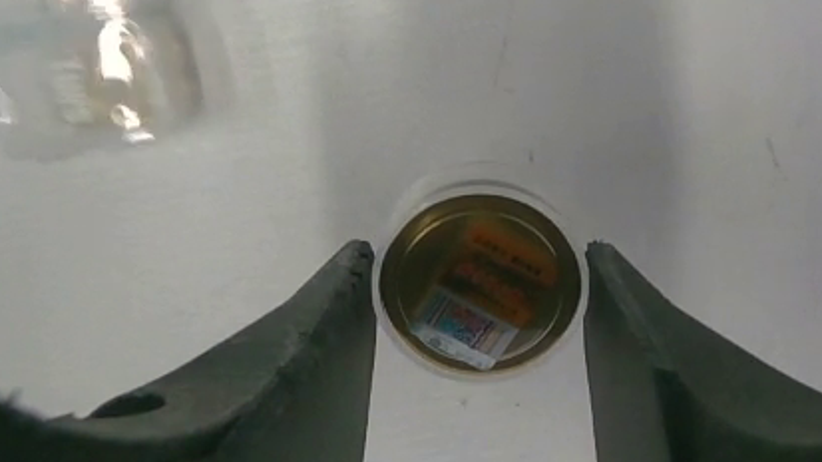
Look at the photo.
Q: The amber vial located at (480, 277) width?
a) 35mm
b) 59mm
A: a)
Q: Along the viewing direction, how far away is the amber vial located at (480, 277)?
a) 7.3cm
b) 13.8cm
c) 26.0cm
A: b)
